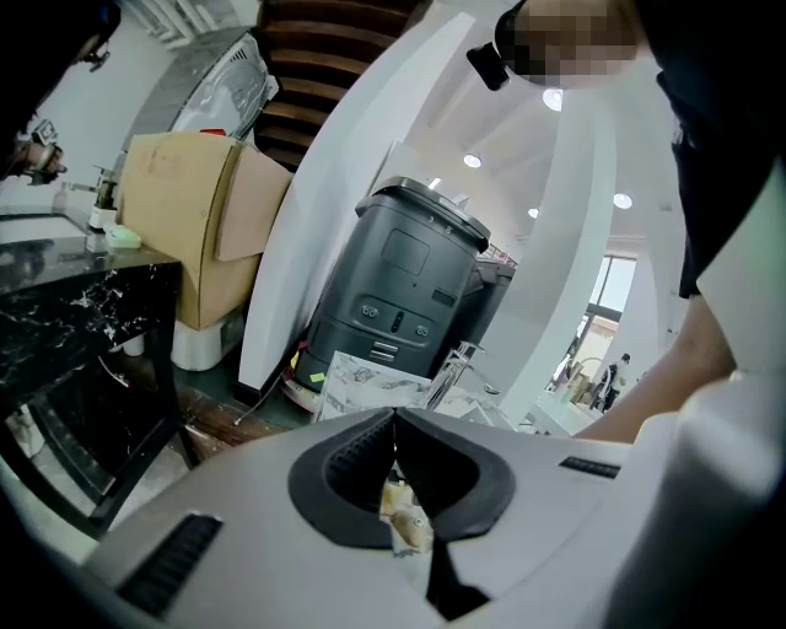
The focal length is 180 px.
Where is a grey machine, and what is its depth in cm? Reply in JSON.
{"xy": [388, 306], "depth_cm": 68.3}
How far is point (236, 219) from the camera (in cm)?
31.0
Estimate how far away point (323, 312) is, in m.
0.70
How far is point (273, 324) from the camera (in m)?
0.56
